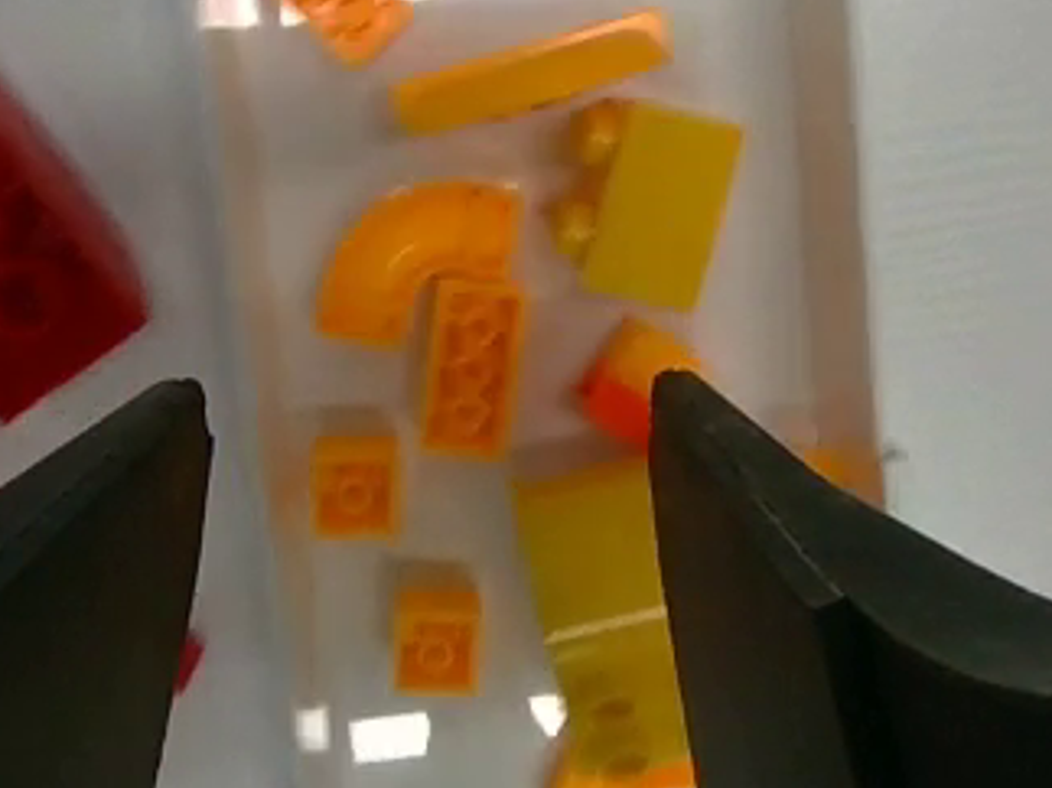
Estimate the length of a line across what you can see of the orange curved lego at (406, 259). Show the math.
Actual span ≈ 4.1 cm
Opposite edges: (317, 315), (513, 192)
Apparent span = √((513 − 317)² + (315 − 192)²) = 231 px
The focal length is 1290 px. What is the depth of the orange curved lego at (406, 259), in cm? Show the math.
Depth = focal length × actual span / apparent span = 1290 × 4.1 / 231 = 22.9 cm
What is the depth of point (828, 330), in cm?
23.4
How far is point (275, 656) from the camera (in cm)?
24.8
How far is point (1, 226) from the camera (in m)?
0.213
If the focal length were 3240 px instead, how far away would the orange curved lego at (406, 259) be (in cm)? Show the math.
Depth = focal length × actual span / apparent span = 3240 × 4.1 / 231 = 57.5 cm
